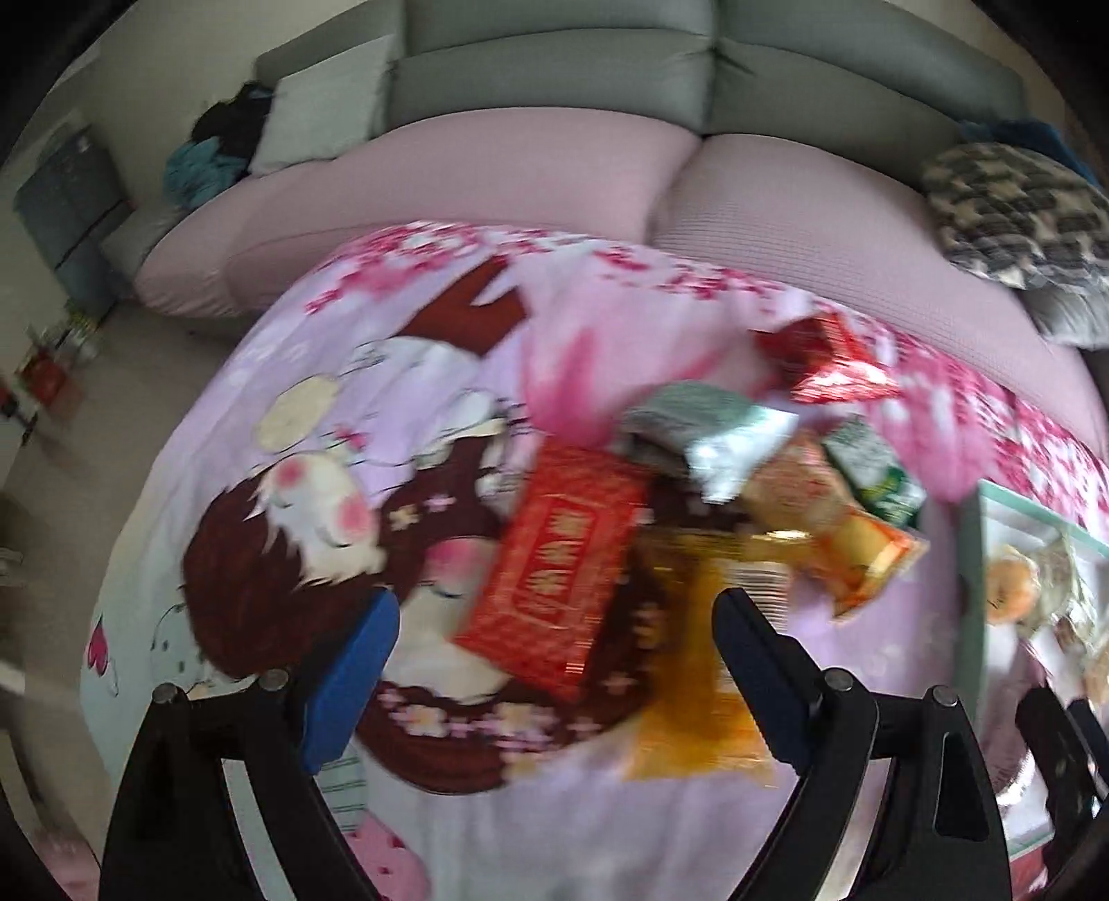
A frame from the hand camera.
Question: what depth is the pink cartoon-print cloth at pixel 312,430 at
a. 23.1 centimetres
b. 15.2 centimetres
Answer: a. 23.1 centimetres

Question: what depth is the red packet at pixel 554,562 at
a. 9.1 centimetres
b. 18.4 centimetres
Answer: b. 18.4 centimetres

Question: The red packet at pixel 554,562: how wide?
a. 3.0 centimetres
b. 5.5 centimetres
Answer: b. 5.5 centimetres

